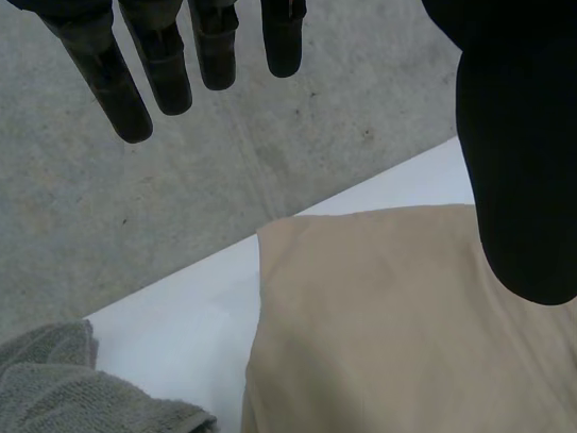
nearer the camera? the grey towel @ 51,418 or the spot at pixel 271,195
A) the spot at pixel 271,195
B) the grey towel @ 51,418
B)

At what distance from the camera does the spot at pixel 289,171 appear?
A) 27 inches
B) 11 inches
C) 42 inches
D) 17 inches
A)

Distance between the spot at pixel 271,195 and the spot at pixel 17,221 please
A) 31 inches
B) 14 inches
B)

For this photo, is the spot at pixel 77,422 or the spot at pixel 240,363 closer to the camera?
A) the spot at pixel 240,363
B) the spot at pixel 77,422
B)

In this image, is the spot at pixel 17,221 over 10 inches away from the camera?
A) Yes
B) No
A)

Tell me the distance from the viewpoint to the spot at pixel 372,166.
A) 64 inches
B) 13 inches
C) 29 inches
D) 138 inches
C)

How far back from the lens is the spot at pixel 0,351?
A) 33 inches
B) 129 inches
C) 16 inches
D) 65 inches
C)

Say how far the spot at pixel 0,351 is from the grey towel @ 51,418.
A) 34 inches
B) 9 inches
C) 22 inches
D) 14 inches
B)

